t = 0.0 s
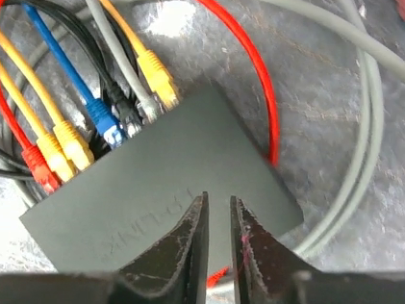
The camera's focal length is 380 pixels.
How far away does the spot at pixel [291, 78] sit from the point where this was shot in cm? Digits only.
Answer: 23.5
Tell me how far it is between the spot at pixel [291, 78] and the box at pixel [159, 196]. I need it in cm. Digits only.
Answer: 11.1
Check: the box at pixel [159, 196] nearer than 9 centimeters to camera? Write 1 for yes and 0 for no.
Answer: 0
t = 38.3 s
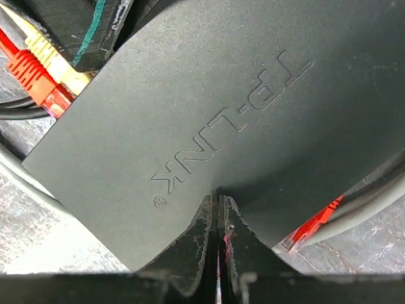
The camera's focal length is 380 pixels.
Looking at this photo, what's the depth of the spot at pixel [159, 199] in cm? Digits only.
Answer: 15.7
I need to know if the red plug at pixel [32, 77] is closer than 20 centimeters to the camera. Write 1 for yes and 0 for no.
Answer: 1
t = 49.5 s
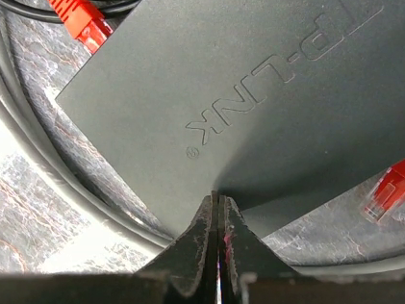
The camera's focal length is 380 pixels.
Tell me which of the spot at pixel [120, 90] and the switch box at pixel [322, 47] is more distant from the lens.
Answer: spot at pixel [120, 90]
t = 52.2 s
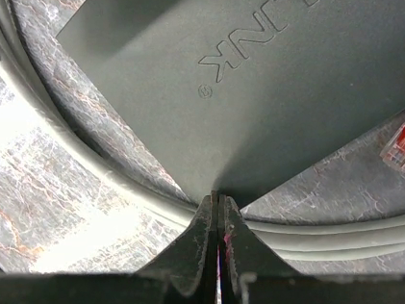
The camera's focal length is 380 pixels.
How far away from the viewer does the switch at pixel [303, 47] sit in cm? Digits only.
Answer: 12.2
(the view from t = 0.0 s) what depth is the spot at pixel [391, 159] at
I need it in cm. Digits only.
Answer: 23.3
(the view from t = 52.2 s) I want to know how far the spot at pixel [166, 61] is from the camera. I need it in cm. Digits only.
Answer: 13.9
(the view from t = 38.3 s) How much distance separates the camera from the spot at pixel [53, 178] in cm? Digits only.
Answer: 16.2
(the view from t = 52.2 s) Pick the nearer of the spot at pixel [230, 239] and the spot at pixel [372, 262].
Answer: spot at pixel [230, 239]
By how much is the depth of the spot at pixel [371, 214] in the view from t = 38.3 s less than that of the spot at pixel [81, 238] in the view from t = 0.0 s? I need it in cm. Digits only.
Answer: 8.4
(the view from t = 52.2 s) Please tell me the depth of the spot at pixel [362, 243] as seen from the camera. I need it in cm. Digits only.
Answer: 16.0
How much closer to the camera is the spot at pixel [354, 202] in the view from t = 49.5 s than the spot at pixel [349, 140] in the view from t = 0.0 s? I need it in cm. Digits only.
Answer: 7.3
